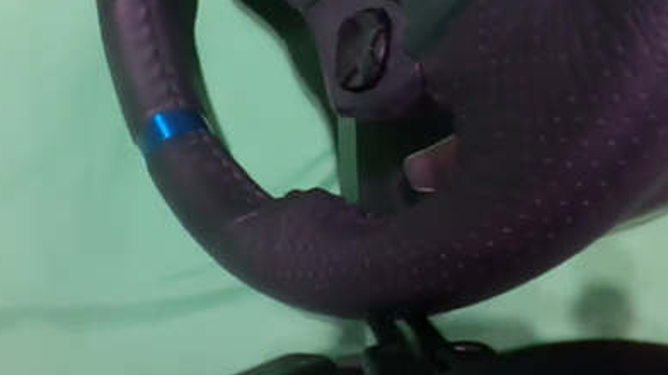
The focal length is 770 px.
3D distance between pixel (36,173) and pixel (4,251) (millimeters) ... 44
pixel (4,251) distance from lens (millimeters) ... 388
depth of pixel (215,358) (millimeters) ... 400
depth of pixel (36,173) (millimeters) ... 387
